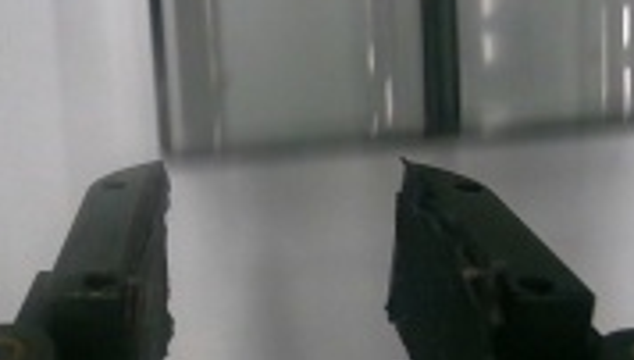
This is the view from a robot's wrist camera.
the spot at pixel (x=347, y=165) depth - 7.4 in
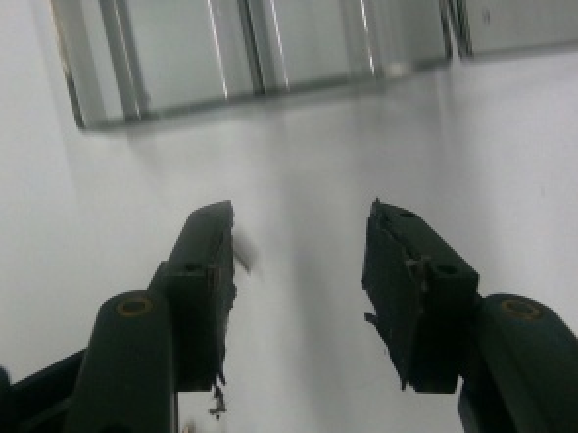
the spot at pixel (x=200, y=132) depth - 7.0 in
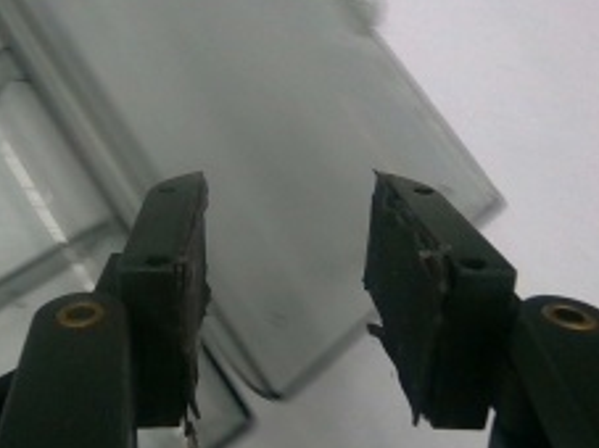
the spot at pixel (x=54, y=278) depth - 6.5 in
